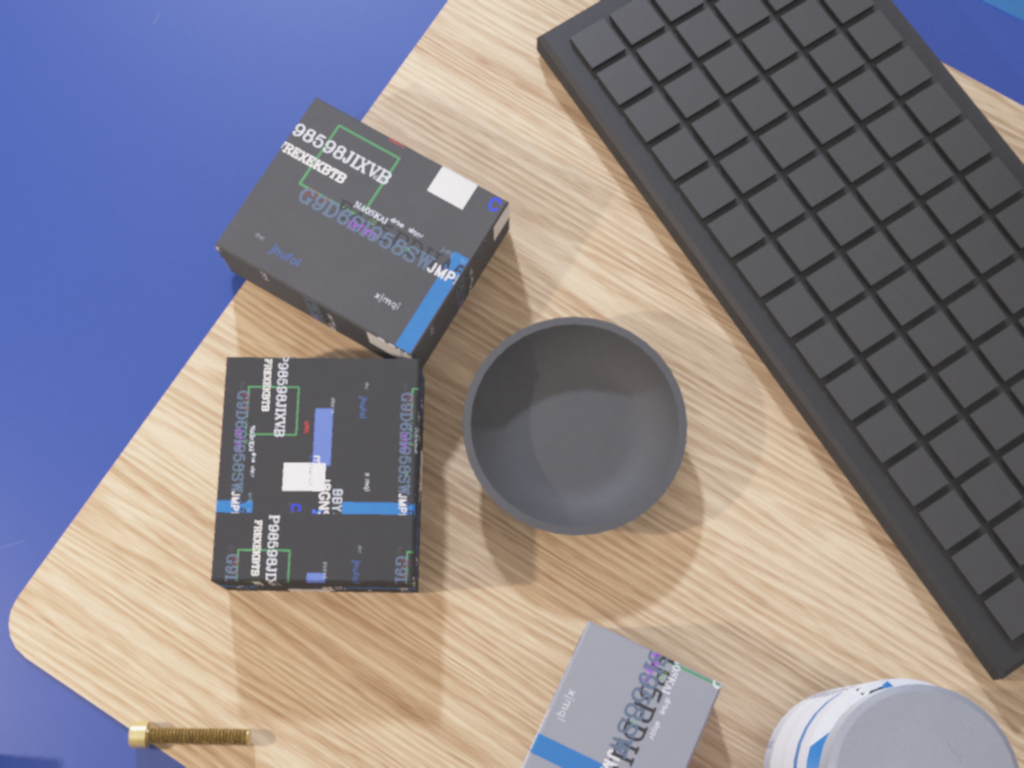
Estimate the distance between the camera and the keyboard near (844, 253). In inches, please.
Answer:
20.5
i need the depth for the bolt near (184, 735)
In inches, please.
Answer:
18.9
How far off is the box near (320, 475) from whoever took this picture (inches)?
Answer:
18.9
